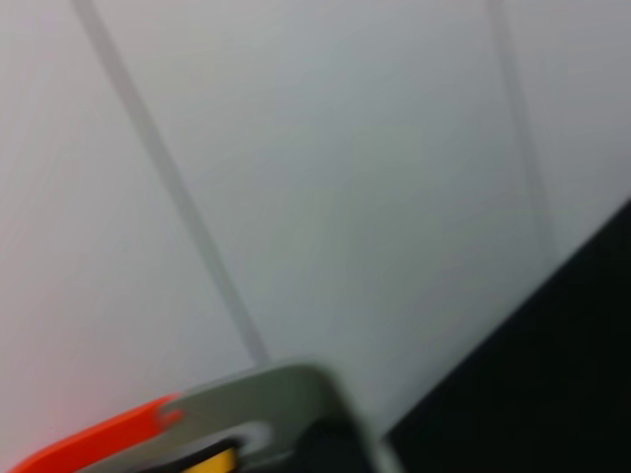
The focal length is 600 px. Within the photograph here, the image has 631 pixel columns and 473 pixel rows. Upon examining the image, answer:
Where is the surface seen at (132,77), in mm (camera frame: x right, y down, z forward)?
(-122, -112, 417)

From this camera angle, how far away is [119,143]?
0.422 meters

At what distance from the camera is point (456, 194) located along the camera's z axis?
63.1 cm

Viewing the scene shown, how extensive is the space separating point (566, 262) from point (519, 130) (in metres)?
0.196

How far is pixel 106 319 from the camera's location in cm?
46.7

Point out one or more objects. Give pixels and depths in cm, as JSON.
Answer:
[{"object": "tablecloth", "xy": [563, 365], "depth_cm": 63.2}]

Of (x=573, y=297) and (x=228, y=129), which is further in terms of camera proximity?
(x=573, y=297)

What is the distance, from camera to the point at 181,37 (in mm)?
430

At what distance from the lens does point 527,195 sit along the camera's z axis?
704 millimetres

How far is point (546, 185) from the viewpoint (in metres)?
0.726

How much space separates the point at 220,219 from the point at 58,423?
0.197m

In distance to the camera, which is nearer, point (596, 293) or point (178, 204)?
point (178, 204)

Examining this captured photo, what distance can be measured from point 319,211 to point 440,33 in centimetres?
22.3

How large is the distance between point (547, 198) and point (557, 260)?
0.086 metres

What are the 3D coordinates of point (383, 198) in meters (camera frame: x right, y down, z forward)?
(0.070, -0.039, 0.571)

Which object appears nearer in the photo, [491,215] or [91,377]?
[91,377]

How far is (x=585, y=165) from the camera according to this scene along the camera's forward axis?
77.6 centimetres

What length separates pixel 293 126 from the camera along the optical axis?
1.631ft
